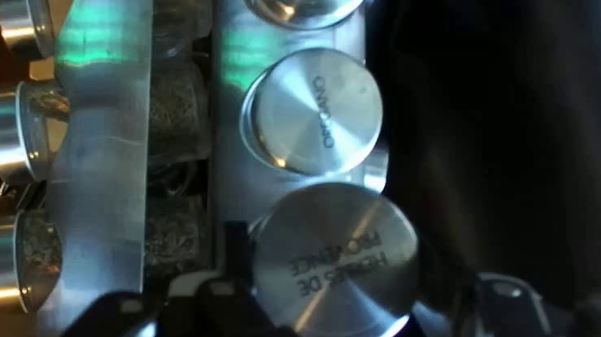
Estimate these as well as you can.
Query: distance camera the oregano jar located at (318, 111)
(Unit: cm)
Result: 20.9
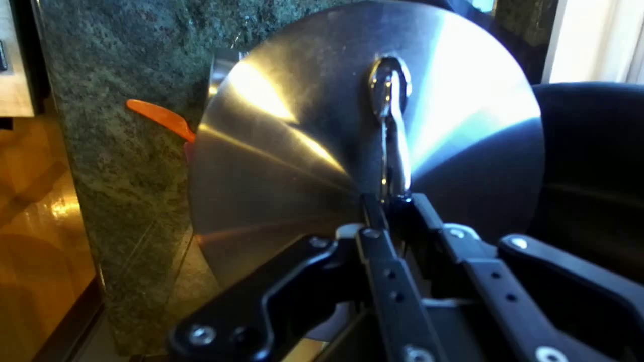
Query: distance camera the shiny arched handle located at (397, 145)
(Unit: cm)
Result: 15.8
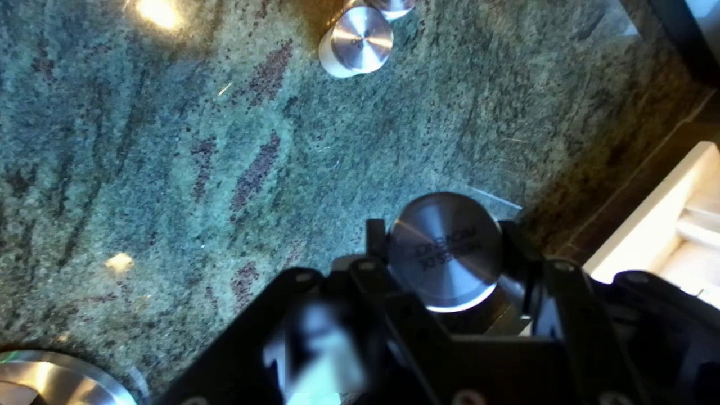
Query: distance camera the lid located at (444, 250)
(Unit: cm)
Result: 14.7
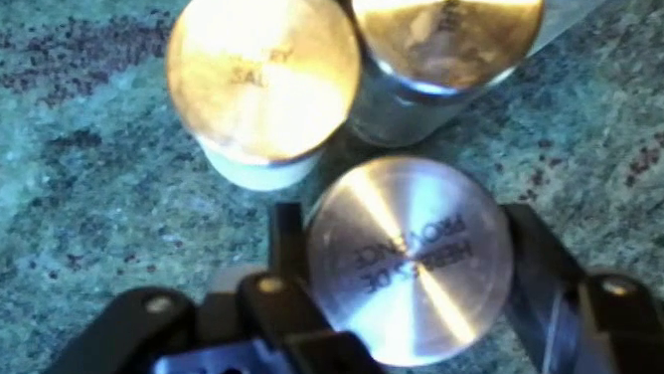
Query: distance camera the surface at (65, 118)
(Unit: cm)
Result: 24.7
